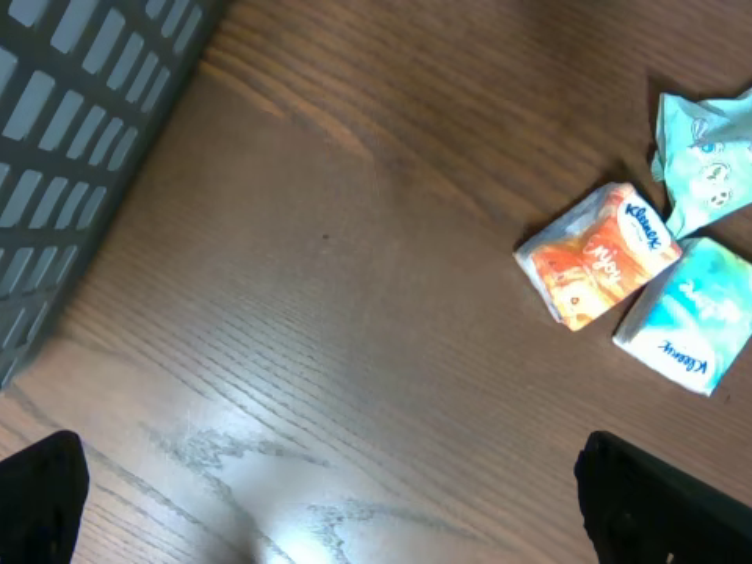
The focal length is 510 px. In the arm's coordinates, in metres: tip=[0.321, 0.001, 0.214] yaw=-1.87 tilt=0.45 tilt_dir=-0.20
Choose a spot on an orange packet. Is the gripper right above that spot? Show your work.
Orange packet: at (607, 248)
Spot straight below the gripper: (340, 336)
Gap right in the picture ~ 0.143 m
Gap up in the picture ~ 0.055 m
Picture right, in the arm's axes = (cos(yaw), sin(yaw)) = (cos(-1.87), sin(-1.87)) = (-0.295, -0.956)
Picture up, in the arm's axes = (-sin(yaw), cos(yaw)) = (0.956, -0.295)
Move = gap right * picture right + gap up * picture up = 0.143 * (-0.295, -0.956) + 0.055 * (0.956, -0.295) = (0.010, -0.153) m
New position = tip + move = (0.321, 0.001) + (0.010, -0.153) = (0.331, -0.152) m
Length of the move = sqrt(0.010**2 + (-0.153)**2) = 0.153 m
Lined up (within 0.02 m)? 0.153 >= 0.02, so no
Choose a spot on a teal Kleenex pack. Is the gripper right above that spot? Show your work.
Teal Kleenex pack: at (701, 310)
Spot straight below the gripper: (340, 336)
Gap right in the picture ~ 0.195 m
Gap up in the picture ~ 0.022 m
Picture right, in the arm's axes = (cos(yaw), sin(yaw)) = (cos(-1.87), sin(-1.87)) = (-0.295, -0.956)
Picture up, in the arm's axes = (-sin(yaw), cos(yaw)) = (0.956, -0.295)
Move = gap right * picture right + gap up * picture up = 0.195 * (-0.295, -0.956) + 0.022 * (0.956, -0.295) = (-0.036, -0.193) m
New position = tip + move = (0.321, 0.001) + (-0.036, -0.193) = (0.285, -0.192) m
Length of the move = sqrt((-0.036)**2 + (-0.193)**2) = 0.196 m
Lined up (within 0.02 m)? 0.196 >= 0.02, so no
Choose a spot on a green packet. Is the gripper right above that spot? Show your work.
Green packet: at (738, 143)
Spot straight below the gripper: (340, 336)
Gap right in the picture ~ 0.206 m
Gap up in the picture ~ 0.110 m
Picture right, in the arm's axes = (cos(yaw), sin(yaw)) = (cos(-1.87), sin(-1.87)) = (-0.295, -0.956)
Picture up, in the arm's axes = (-sin(yaw), cos(yaw)) = (0.956, -0.295)
Move = gap right * picture right + gap up * picture up = 0.206 * (-0.295, -0.956) + 0.110 * (0.956, -0.295) = (0.044, -0.229) m
New position = tip + move = (0.321, 0.001) + (0.044, -0.229) = (0.365, -0.228) m
Length of the move = sqrt(0.044**2 + (-0.229)**2) = 0.233 m
Lined up (within 0.02 m)? 0.233 >= 0.02, so no
